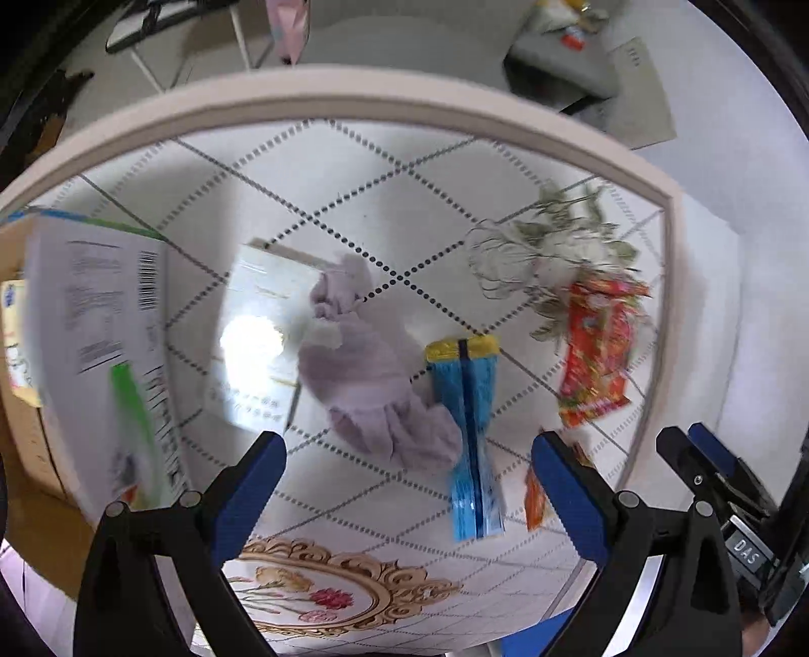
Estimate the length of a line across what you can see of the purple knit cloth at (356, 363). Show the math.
True span ≈ 11.0 cm
Endpoints: (313, 288), (416, 468)
Span in pixels = sqrt((416 - 313)^2 + (468 - 288)^2) = 207 px
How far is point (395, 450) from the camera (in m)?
0.151
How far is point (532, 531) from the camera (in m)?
0.246
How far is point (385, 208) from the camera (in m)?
0.162
